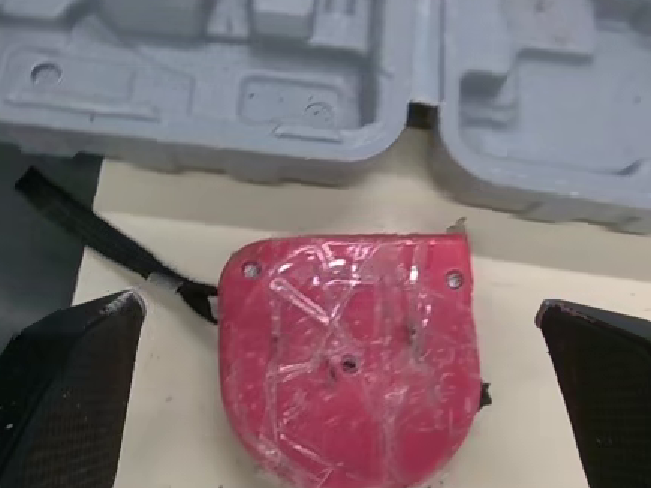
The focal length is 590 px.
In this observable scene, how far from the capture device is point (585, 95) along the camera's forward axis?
0.530 feet

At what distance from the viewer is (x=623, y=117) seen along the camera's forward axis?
16.1 centimetres

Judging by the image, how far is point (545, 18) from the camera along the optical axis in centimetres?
16.7

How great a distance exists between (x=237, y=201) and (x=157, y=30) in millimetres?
48

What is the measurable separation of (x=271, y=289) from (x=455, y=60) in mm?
70

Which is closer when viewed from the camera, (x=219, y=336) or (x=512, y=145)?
(x=219, y=336)

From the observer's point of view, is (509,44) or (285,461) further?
(509,44)

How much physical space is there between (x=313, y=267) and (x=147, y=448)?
5.3cm

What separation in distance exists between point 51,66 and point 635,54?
0.514ft

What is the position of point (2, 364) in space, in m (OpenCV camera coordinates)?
(-0.038, 0.014, 0.066)

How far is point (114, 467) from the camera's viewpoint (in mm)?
83

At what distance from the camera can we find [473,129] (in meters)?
0.152

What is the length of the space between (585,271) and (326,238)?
0.224 feet

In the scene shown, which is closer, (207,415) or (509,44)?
(207,415)

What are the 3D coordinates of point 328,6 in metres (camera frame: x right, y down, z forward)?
(0.000, -0.060, 0.152)

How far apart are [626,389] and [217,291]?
0.081 metres

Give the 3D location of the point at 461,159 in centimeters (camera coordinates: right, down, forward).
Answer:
(3.1, -1.9, 13.6)

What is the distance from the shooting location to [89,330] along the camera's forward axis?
0.246ft

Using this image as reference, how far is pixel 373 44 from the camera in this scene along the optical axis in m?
0.147

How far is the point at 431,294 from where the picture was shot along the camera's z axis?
12.9cm

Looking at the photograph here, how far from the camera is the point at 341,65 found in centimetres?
15.2
